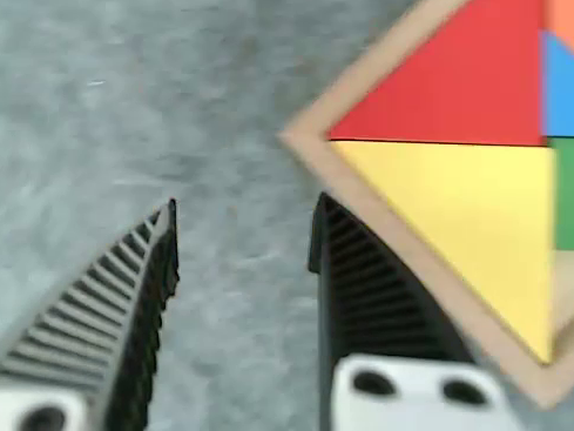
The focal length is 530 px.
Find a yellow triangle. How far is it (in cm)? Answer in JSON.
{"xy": [478, 201], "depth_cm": 15.5}
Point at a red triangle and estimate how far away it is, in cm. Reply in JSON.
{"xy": [467, 85], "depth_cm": 15.3}
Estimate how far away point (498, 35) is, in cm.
15.2
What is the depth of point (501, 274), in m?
0.16
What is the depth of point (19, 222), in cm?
17.0
